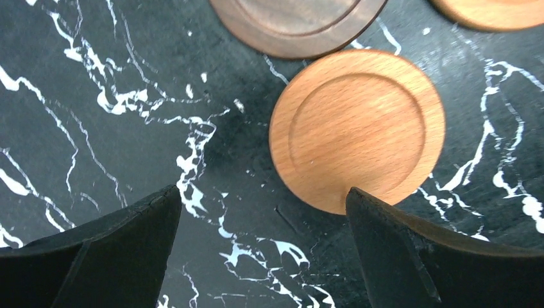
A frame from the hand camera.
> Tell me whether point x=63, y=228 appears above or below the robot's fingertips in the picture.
below
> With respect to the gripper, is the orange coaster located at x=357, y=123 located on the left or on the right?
right
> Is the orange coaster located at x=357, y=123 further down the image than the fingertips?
no
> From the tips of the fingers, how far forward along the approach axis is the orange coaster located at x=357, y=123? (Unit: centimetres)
2.3 cm
